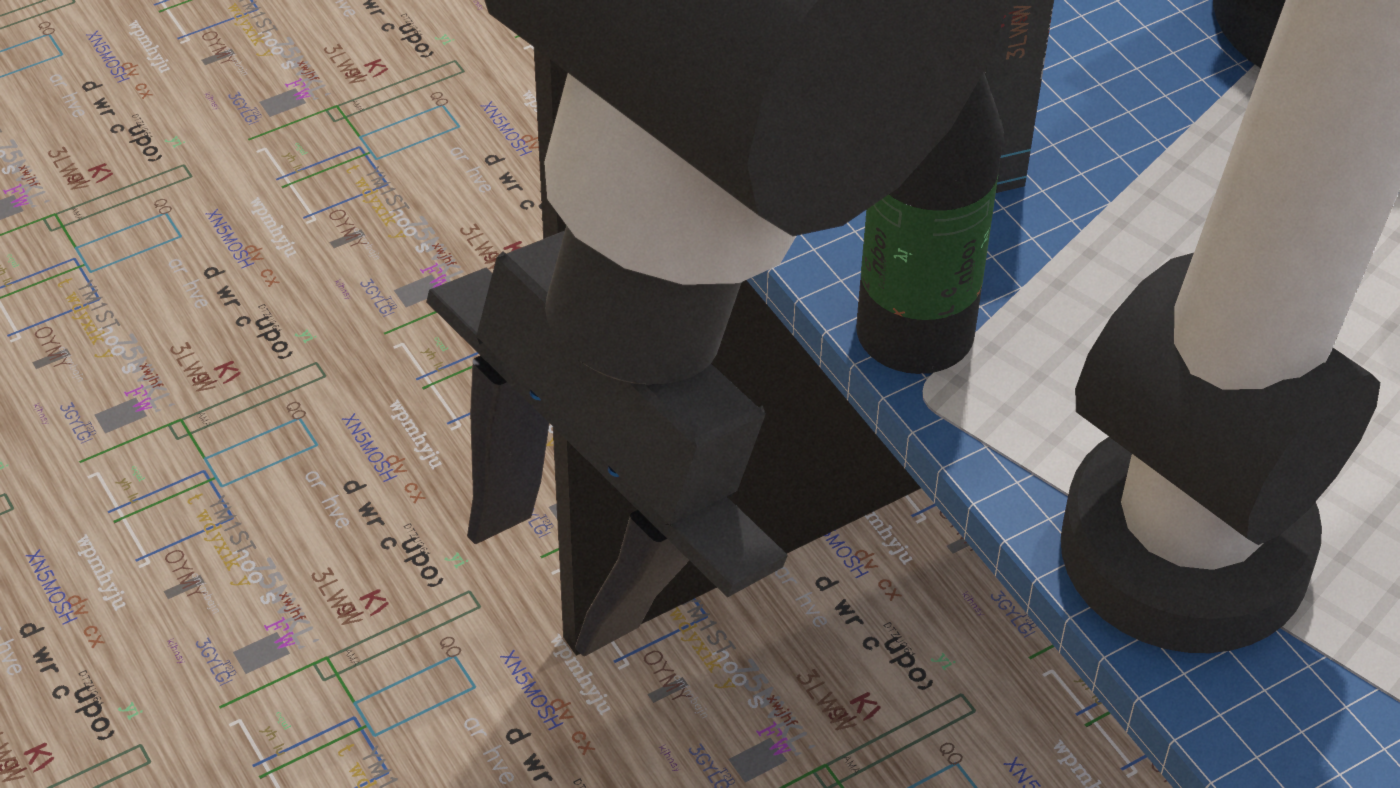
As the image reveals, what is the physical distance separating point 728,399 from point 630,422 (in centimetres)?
2.7

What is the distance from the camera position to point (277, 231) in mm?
2152

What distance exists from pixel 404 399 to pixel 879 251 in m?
0.90

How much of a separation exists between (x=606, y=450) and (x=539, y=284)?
49 mm

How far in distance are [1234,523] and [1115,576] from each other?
3.14 inches

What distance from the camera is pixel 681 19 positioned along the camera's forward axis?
0.56 metres

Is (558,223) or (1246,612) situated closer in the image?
(1246,612)

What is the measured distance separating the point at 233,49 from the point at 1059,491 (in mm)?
1308

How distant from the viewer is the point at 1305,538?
1.14 meters

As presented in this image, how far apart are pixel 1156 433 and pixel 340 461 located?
1.04 metres

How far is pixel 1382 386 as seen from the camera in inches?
48.90

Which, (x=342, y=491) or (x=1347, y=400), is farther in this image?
(x=342, y=491)

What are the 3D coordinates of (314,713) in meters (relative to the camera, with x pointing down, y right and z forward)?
(0.234, -0.282, 1.834)

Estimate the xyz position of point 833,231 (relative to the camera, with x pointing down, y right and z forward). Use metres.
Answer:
(-0.085, 0.070, 1.309)

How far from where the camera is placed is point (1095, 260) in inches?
51.01

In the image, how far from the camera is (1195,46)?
1.41 metres

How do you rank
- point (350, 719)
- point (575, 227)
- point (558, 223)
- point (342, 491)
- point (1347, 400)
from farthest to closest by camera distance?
1. point (342, 491)
2. point (350, 719)
3. point (558, 223)
4. point (1347, 400)
5. point (575, 227)

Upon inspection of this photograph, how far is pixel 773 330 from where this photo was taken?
1.72m

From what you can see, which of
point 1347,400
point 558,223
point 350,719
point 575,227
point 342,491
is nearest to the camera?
point 575,227

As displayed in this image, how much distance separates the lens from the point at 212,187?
2185 millimetres

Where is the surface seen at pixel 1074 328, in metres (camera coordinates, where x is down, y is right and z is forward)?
(-0.033, 0.189, 1.265)

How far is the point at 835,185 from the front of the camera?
59.4 cm
